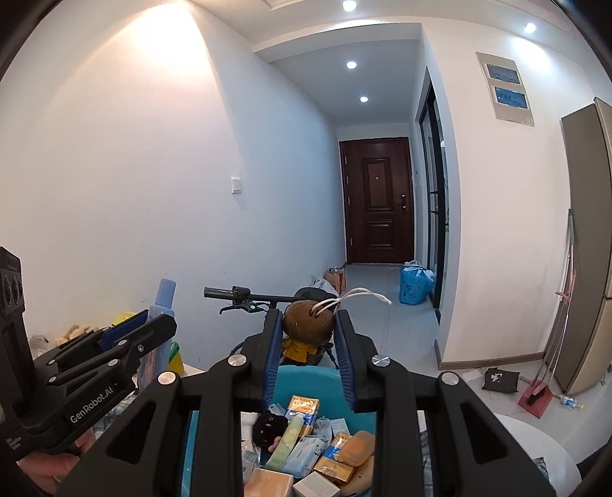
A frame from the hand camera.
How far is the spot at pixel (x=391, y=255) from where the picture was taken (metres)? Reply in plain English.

The estimated depth of the spot at pixel (x=391, y=255) from the camera is 3.864 metres.

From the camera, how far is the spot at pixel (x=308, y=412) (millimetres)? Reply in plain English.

The distance between the lens and the spot at pixel (x=308, y=412) is 347 millimetres.

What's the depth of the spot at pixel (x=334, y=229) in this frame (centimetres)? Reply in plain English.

Looking through the camera, the spot at pixel (x=334, y=229) is about 333.1 centimetres away.

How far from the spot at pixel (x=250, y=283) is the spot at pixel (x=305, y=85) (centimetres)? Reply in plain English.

Between the spot at pixel (x=305, y=85) and the spot at pixel (x=250, y=283), the distance is 214.8 centimetres.

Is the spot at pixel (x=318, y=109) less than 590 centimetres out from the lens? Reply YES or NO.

YES

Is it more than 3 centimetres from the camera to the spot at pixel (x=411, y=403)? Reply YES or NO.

YES

